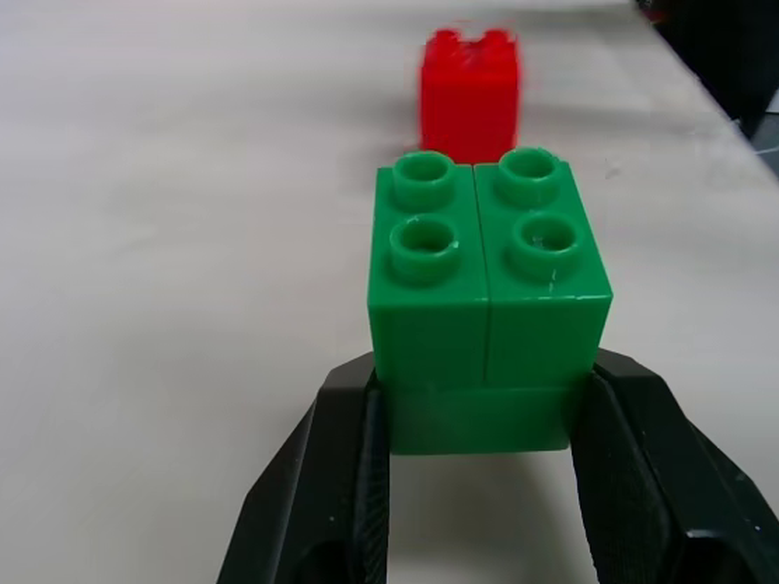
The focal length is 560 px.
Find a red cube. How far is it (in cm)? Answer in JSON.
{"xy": [468, 91], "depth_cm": 15.8}
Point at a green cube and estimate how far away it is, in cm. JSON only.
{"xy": [489, 300], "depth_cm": 7.4}
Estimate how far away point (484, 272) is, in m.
0.08
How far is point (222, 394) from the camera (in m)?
0.12
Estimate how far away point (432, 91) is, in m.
0.16
